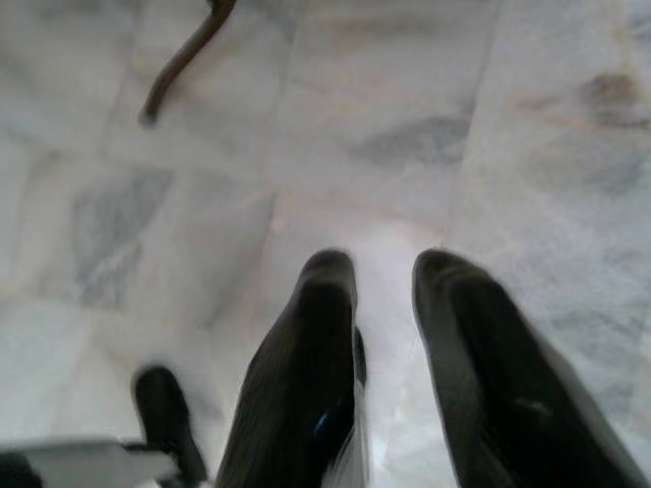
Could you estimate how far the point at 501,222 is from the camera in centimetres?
65.7

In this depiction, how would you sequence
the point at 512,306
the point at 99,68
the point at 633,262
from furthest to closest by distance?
the point at 99,68, the point at 633,262, the point at 512,306

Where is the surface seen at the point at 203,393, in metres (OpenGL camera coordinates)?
(-0.191, -0.248, -0.652)

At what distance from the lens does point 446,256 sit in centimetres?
10.3

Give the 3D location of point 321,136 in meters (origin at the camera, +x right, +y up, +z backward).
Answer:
(-0.003, 0.172, -0.690)

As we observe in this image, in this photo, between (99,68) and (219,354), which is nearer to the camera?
(219,354)

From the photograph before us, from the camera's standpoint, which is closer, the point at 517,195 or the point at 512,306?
the point at 512,306

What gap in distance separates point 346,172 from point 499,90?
0.294 meters

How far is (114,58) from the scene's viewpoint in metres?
0.821

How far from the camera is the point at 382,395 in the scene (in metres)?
0.629

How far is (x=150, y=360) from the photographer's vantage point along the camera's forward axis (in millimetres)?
666

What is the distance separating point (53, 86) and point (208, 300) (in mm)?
573

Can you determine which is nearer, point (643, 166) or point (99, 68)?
point (643, 166)

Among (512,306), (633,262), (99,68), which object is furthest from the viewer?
(99,68)

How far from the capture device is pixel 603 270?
64.0cm

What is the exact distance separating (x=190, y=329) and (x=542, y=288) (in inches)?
22.36

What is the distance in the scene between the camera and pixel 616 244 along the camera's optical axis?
64.4 centimetres

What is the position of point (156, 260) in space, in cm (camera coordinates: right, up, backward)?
(-28.1, -3.7, -68.6)

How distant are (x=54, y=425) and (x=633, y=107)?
108.8cm

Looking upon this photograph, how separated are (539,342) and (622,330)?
2.377 feet

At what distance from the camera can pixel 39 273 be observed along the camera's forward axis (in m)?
0.703

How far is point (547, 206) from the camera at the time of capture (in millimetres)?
654

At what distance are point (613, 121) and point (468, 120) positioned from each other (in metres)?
0.237
